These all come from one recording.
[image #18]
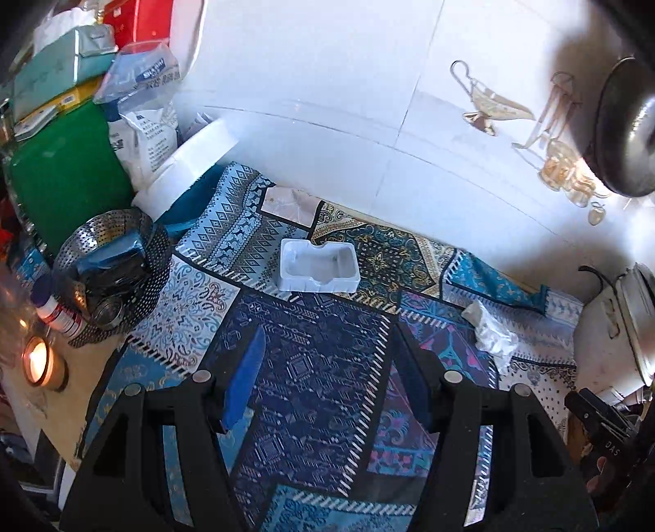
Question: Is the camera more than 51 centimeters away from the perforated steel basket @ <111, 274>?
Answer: no

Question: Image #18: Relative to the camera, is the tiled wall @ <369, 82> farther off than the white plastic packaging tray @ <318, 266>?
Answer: no

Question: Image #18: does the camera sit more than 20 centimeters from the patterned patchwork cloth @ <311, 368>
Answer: yes

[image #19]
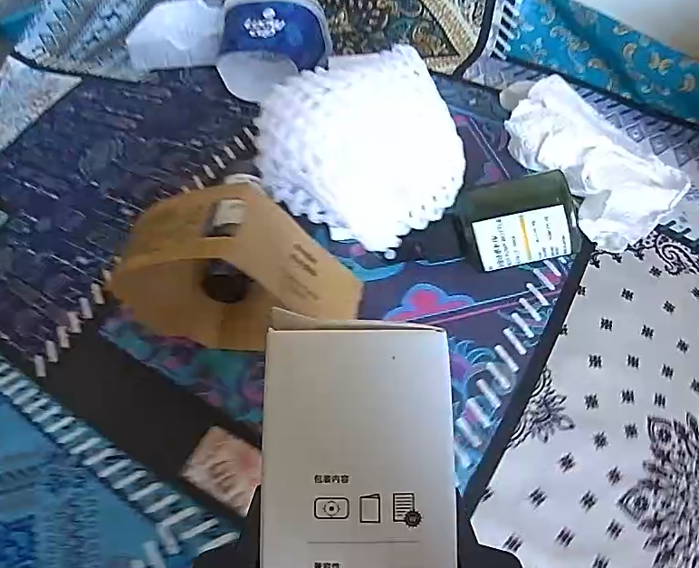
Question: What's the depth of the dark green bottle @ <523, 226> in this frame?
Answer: 23.4 centimeters

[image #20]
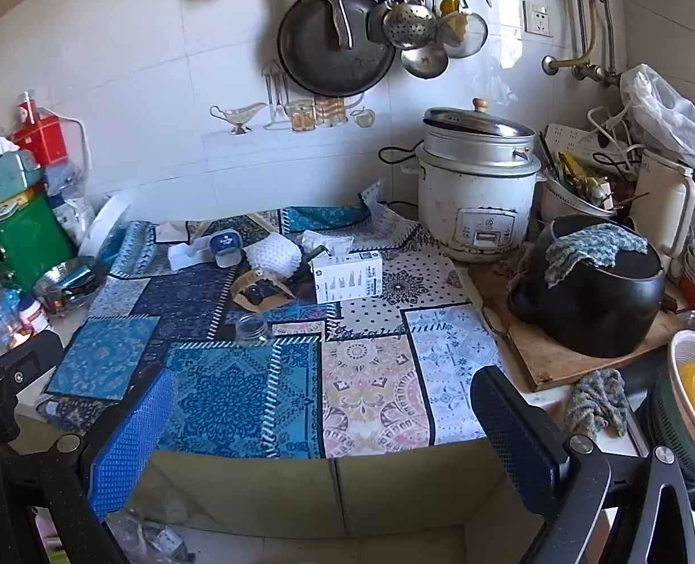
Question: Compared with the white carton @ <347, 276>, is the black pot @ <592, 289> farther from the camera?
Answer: no

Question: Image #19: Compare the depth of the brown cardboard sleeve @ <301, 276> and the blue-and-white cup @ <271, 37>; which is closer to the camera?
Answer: the brown cardboard sleeve

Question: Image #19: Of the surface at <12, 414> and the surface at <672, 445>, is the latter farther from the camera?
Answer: no

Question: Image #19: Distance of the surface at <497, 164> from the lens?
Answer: 31.4 centimeters

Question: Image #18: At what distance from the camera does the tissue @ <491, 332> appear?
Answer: 31.6 centimeters

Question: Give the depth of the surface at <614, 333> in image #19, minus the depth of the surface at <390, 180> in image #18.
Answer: -11.0 centimeters

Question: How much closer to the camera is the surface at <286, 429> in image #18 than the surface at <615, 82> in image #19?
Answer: 12.1 centimeters

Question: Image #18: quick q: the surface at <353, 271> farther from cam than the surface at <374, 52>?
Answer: yes

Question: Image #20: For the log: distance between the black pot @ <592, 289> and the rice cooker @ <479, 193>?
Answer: 25.8 centimeters

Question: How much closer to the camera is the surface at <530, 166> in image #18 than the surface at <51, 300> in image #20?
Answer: 28.1 centimeters

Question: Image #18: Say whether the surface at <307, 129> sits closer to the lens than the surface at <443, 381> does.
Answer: no

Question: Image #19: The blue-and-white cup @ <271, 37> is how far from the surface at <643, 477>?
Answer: 31.1 centimeters

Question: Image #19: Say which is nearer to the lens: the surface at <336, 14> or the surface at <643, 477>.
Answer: the surface at <643, 477>

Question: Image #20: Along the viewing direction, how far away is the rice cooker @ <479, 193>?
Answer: 55.9 centimeters

